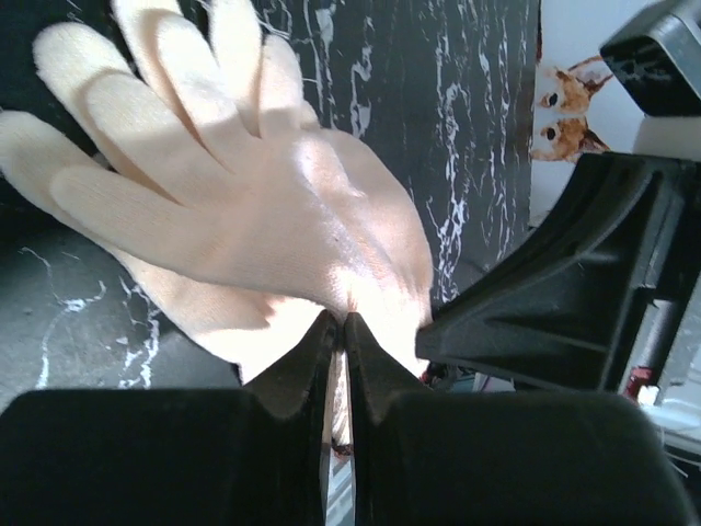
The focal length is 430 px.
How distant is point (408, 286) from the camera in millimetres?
182

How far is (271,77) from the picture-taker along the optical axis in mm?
207

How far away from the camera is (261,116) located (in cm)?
20.2

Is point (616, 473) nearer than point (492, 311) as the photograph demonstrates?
Yes

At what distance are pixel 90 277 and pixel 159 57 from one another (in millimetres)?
90

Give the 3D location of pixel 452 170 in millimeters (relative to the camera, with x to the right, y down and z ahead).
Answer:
(105, -92, 408)

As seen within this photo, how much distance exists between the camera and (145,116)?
16.1 cm

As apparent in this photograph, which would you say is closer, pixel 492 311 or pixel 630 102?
pixel 492 311

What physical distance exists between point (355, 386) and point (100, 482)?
60 millimetres

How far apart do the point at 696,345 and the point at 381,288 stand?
122 millimetres

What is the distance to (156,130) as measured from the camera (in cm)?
16.4

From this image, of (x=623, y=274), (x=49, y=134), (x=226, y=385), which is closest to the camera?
(x=49, y=134)

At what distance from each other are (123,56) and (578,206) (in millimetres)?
198

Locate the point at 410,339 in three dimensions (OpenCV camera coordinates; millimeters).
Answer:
(31, 32, 193)

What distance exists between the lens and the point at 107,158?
0.526ft

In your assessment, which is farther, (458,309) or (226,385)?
(226,385)

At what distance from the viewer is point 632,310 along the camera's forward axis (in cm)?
16.9

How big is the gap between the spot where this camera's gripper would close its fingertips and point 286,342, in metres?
0.073

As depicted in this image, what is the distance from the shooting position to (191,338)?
0.189m

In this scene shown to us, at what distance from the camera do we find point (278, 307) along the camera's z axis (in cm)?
19.9

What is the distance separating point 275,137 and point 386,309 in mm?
96

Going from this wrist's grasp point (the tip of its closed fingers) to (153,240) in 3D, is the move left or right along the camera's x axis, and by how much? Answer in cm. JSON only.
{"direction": "left", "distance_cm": 6.7}

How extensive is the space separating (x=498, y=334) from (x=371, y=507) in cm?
14.9

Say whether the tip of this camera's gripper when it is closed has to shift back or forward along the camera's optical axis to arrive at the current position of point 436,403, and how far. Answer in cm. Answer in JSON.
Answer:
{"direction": "back", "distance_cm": 11.6}

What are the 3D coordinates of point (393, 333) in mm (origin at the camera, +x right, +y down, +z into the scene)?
(21, 28, 179)

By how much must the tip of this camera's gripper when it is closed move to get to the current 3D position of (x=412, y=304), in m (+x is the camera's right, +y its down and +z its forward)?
(0.031, -0.003, 0.037)

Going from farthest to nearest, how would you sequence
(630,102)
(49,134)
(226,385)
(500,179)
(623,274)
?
(630,102)
(500,179)
(226,385)
(623,274)
(49,134)
